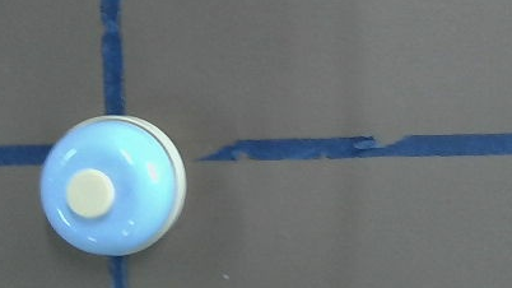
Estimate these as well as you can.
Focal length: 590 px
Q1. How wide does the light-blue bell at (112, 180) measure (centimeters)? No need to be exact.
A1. 6 centimeters wide.

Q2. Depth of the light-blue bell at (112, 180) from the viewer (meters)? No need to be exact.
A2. About 0.25 meters from the camera.

